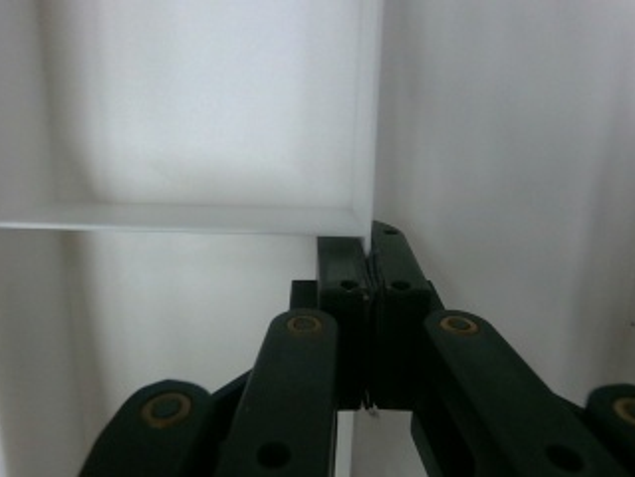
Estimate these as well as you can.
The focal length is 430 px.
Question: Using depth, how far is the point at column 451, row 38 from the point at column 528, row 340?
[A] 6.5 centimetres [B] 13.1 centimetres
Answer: [B]

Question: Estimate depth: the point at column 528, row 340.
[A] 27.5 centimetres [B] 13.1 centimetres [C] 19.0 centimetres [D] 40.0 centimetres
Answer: [C]

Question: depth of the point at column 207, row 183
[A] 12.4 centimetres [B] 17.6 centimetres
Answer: [B]

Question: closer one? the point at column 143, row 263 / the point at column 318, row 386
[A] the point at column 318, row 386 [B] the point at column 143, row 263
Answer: [A]

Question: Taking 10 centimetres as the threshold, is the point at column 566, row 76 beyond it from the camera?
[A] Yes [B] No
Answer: [A]

